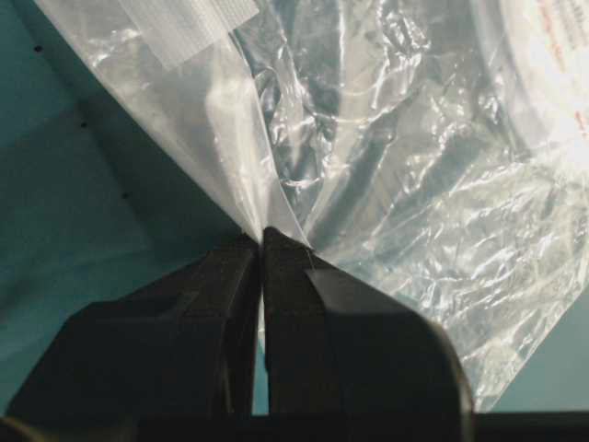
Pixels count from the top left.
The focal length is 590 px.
How distant is the teal table at (84, 184) from pixel (53, 122)? Measure in mm. 16 mm
What's the depth of the teal table at (84, 184) in this frame? Measure in mm. 140 mm
distance pixel (426, 270) and pixel (116, 227)
Measure in mm. 105 mm
How far off is pixel (398, 293) from whoever took this picture? Measure in mm. 193 mm
what is distance between pixel (398, 293) and pixel (522, 72)
Measure in mm. 99 mm
Please report the distance between the lens and pixel (522, 72). Measure in mm. 220 mm
